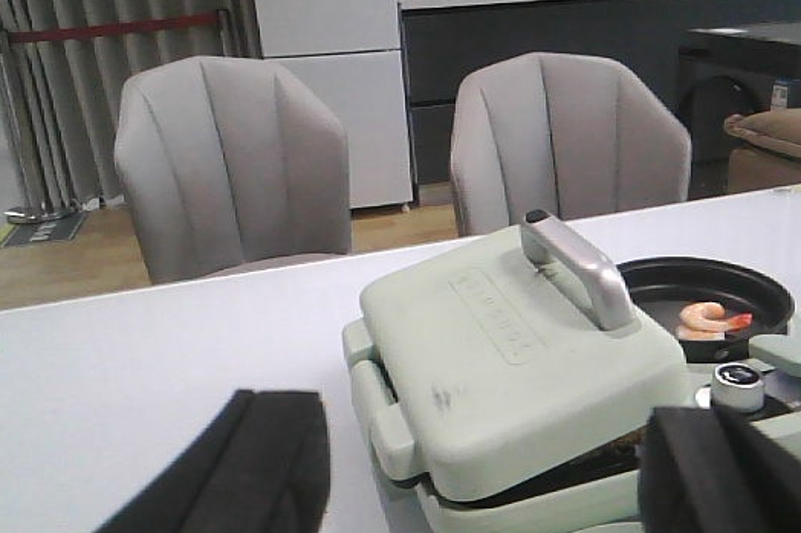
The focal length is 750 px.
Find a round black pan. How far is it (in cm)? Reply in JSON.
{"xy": [662, 284], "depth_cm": 68.5}
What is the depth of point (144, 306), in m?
0.838
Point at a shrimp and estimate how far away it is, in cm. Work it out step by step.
Position in the image: (703, 316)
Endpoints: (679, 316), (751, 316)
Size in pixels = 751 - 679 = 72 px
Physical size: about 5.7 cm
Distance = focal length * physical size / size in pixels = 750 * 5.7 / 72 = 59.4 cm
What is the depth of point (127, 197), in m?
1.522
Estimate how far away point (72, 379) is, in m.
0.697
